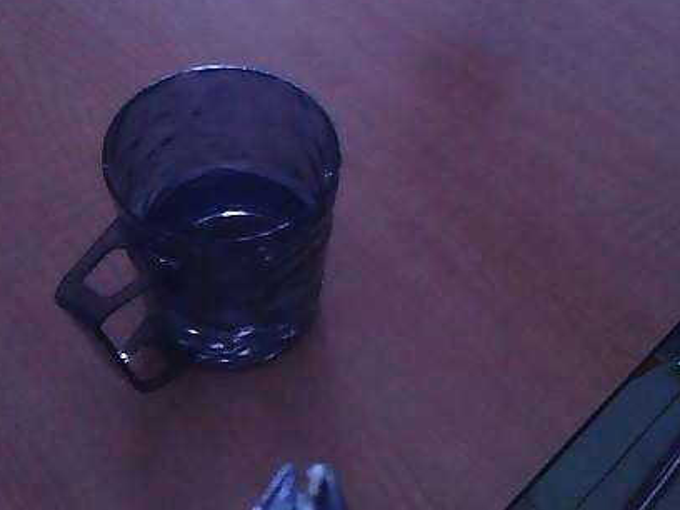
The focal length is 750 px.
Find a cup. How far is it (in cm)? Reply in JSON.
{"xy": [219, 155], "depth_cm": 30.6}
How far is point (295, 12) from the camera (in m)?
0.440
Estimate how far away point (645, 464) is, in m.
1.111
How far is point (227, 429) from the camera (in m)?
0.292
